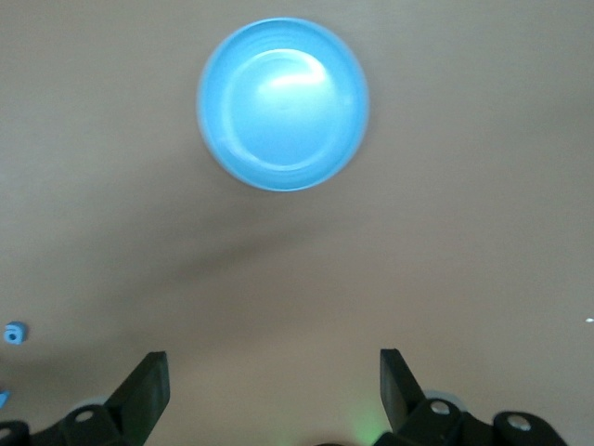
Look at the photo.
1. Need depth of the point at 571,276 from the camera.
54.7 centimetres.
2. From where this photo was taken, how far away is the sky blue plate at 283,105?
44.1 centimetres.
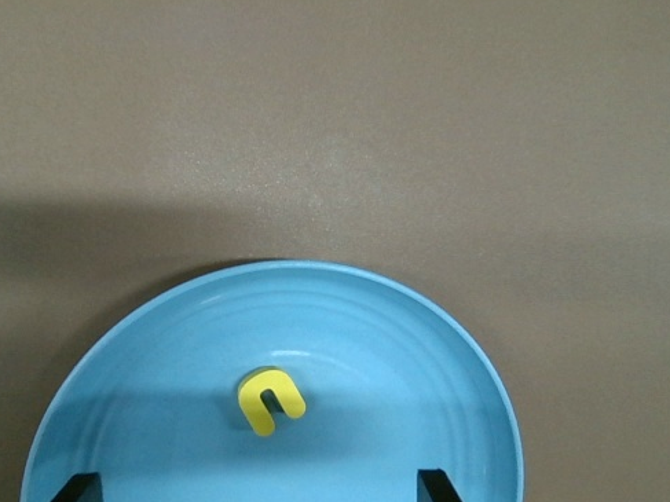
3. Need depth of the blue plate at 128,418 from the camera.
19.8 centimetres.
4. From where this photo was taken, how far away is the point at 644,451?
26.8 centimetres.
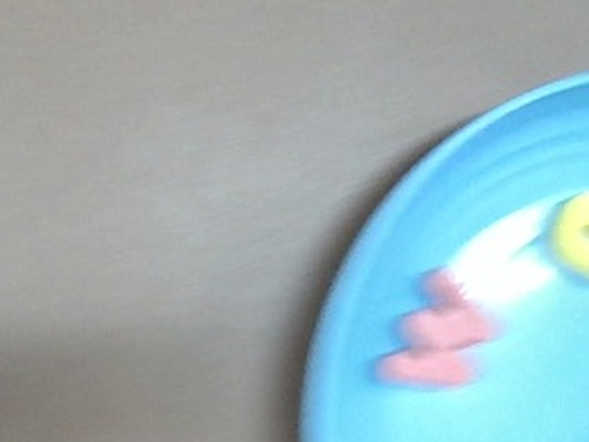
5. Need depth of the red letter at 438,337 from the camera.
24.8 centimetres.
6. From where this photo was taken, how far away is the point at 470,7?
26.9 centimetres.
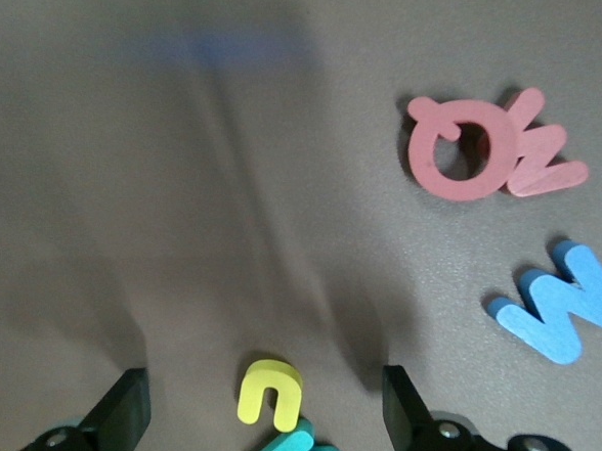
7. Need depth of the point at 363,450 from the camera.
15.6 centimetres.
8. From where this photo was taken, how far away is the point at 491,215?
14.1 centimetres.
